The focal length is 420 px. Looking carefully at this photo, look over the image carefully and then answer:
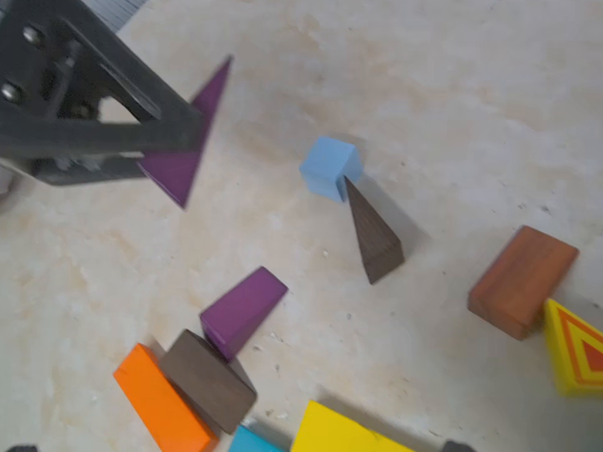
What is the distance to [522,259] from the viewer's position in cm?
24.6

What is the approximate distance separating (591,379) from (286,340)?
0.155m

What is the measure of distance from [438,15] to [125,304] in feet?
1.113

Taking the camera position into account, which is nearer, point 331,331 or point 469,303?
point 469,303

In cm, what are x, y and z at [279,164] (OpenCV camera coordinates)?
(-2.0, -4.6, 34.0)

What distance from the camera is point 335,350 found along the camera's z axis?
0.265m

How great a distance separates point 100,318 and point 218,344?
124 millimetres

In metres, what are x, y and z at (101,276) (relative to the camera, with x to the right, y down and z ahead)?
(-0.178, 0.042, 0.346)

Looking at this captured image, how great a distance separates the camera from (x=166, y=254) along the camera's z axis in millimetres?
336

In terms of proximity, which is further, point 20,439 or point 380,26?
point 380,26

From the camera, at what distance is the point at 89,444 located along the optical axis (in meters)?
0.282

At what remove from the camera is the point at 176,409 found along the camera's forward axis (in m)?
0.261

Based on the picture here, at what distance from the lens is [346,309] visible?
0.274 meters

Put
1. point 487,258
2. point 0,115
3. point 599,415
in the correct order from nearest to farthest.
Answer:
point 0,115
point 599,415
point 487,258

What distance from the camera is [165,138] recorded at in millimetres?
139

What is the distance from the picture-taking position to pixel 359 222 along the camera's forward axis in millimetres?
264

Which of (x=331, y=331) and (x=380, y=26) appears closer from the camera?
(x=331, y=331)

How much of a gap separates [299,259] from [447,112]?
0.145m

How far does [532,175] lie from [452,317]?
0.321 feet

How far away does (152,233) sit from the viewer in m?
0.350

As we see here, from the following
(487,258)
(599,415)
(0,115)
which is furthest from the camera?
(487,258)

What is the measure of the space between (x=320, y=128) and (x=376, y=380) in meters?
0.184

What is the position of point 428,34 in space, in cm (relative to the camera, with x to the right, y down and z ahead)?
(9.9, -14.5, 35.2)
